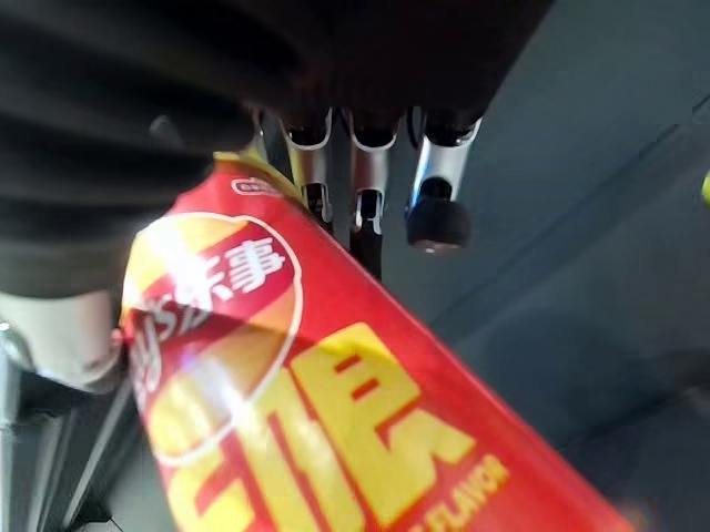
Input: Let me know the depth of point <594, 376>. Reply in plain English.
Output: Point <594, 376> sits 36.2 cm from the camera.
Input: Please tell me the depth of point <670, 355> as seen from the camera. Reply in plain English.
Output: Measured from the camera, point <670, 355> is 31.4 cm away.
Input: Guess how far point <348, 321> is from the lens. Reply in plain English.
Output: From the viewpoint of this photo, point <348, 321> is 7.5 cm away.
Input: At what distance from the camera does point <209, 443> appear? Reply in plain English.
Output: Point <209, 443> appears at a camera distance of 6.7 cm.
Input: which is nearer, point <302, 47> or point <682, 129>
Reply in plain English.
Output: Of point <302, 47> and point <682, 129>, the lower depth value goes to point <302, 47>.
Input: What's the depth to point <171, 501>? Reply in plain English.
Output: The camera sees point <171, 501> at a depth of 7.1 cm.
